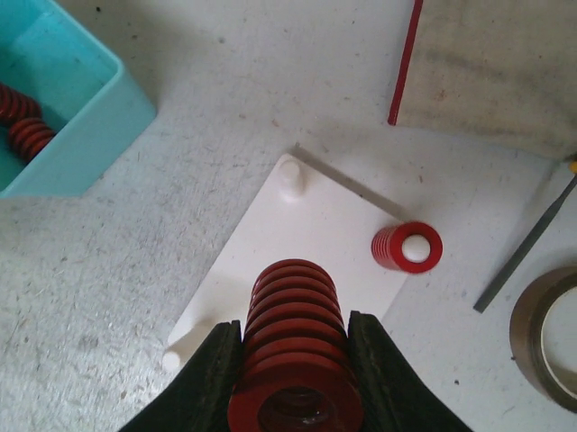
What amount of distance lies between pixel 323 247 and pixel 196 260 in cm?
9.5

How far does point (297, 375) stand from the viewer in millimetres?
76

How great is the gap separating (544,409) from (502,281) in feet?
0.309

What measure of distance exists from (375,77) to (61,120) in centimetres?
24.6

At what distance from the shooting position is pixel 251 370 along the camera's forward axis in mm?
78

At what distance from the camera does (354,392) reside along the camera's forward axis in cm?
7.6

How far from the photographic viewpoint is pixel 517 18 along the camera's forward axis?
256 mm

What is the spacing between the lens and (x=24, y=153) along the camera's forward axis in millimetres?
241

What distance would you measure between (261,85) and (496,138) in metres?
0.175

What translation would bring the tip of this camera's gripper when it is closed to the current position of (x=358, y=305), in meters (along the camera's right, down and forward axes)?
(0.049, 0.030, 0.146)

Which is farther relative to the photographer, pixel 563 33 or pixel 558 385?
pixel 563 33

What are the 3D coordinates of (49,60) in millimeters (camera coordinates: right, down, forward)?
(-189, -123, 277)

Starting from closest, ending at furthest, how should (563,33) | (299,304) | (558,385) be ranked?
1. (299,304)
2. (558,385)
3. (563,33)

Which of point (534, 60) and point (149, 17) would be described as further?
point (149, 17)

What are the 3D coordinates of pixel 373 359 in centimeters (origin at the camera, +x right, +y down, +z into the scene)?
(1.7, 2.8, 6.6)

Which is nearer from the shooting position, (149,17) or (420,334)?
(420,334)

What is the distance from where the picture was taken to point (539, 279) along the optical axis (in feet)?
0.815

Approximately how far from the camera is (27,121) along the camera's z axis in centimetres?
24.4

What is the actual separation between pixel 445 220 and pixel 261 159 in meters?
0.144

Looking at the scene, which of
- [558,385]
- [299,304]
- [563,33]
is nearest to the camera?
[299,304]

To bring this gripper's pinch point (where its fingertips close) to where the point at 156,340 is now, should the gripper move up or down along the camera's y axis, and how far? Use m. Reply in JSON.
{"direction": "down", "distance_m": 0.060}

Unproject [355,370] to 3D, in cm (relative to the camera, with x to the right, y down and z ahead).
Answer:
(1.6, 3.5, 7.9)

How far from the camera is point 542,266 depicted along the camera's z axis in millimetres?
252

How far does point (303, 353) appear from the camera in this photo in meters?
0.078

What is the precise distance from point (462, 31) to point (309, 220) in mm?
180

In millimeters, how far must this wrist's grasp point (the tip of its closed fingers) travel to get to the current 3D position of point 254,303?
13

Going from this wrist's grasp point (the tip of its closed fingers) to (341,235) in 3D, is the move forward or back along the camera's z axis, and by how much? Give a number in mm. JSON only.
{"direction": "forward", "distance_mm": 157}
